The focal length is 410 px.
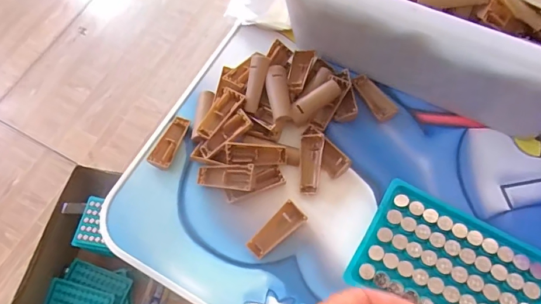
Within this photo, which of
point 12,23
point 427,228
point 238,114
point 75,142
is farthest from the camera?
point 12,23

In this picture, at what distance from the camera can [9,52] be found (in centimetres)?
109.2

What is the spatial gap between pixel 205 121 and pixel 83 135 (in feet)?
2.535

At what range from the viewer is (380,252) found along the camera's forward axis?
308 mm

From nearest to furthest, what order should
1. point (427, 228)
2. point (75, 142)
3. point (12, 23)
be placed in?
1. point (427, 228)
2. point (75, 142)
3. point (12, 23)

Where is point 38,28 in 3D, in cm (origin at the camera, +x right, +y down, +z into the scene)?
(-63.9, -33.8, 113.1)

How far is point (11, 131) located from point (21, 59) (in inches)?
8.16

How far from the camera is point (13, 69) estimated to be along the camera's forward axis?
107.8cm

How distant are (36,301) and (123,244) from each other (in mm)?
540

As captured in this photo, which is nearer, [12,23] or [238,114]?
[238,114]

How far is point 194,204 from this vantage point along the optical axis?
0.343m

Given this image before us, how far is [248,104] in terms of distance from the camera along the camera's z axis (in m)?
0.361

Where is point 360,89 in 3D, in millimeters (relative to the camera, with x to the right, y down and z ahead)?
(81, -57, 373)

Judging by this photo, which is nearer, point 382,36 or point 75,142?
point 382,36

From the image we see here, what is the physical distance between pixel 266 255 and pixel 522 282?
18.4 centimetres

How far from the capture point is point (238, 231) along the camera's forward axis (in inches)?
12.95

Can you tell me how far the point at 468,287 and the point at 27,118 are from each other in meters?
1.069

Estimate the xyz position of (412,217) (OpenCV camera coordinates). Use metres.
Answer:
(0.109, 0.051, 0.317)

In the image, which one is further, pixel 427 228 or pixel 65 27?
pixel 65 27

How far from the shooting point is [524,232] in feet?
1.038

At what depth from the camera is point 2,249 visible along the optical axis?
0.876m

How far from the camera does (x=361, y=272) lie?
11.97 inches

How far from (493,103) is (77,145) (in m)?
0.930
